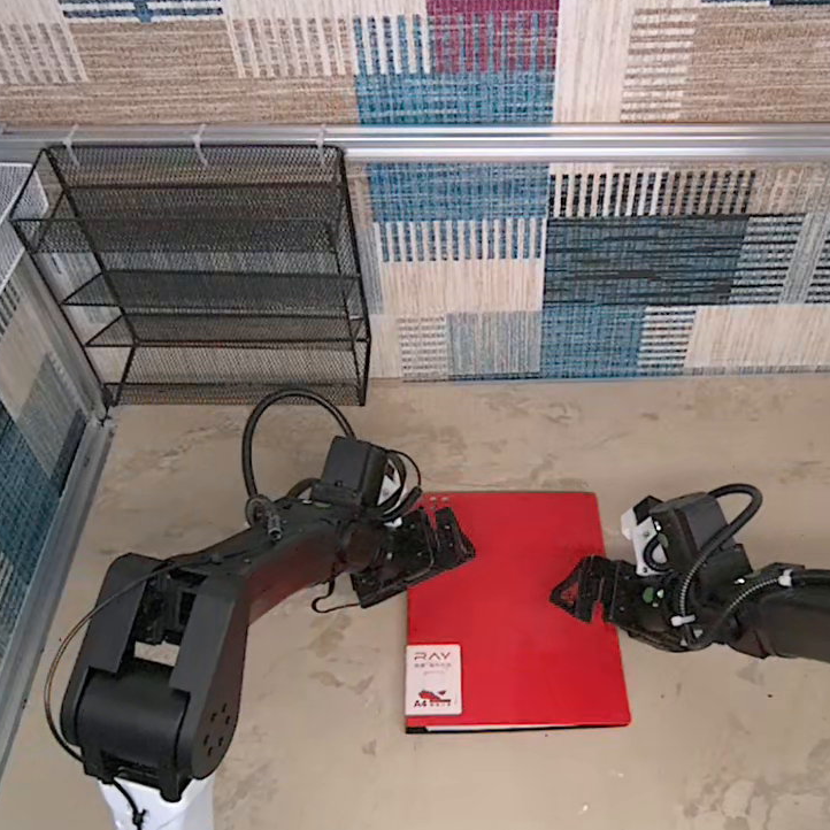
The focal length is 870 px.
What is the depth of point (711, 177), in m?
1.037
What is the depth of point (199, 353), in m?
1.216
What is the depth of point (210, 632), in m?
0.538
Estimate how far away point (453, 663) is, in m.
0.940
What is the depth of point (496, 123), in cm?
96.5
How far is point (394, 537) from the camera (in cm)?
88.9
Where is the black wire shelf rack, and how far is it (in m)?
(186, 275), 1.123 m
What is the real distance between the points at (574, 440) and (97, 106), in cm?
69.1
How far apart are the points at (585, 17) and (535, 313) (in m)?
0.394
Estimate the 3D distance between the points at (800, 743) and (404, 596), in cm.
45.1
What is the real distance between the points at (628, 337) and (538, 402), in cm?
15.6
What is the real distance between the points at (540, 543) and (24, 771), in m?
0.625
